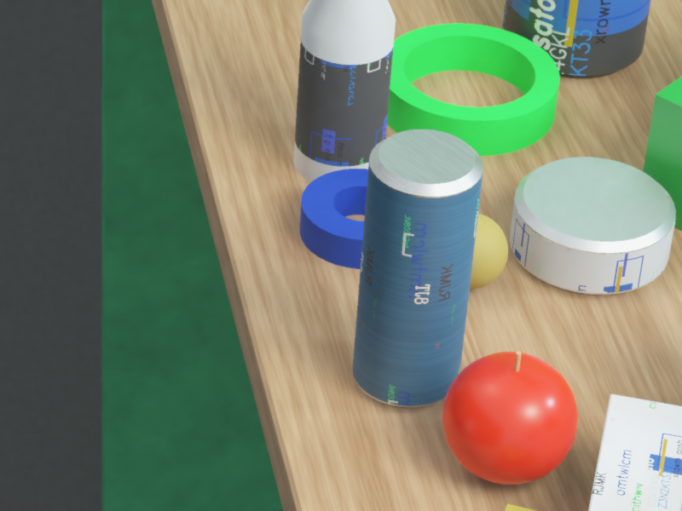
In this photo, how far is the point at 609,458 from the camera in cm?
110.6

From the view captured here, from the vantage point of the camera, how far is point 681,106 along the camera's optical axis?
1.288 meters

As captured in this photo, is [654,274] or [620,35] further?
[620,35]

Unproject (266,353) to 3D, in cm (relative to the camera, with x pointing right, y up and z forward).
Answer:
(-3.7, -4.9, 122.2)

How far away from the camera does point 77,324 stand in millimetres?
2236

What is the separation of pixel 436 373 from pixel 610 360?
0.105 meters

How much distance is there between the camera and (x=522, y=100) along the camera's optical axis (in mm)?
1378

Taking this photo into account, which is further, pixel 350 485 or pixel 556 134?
pixel 556 134

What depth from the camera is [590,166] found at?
51.54 inches

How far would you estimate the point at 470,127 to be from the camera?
1361 millimetres

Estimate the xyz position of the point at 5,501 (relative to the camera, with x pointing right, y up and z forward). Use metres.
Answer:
(-0.280, -0.205, 2.042)

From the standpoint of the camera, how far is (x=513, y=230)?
1.290m

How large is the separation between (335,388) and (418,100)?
233mm

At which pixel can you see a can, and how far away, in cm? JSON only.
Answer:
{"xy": [416, 266], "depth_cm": 113.7}

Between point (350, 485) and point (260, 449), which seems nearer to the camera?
point (350, 485)

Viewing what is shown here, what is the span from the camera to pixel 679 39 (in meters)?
1.487

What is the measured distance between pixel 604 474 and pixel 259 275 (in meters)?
0.254

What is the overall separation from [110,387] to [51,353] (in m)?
0.277
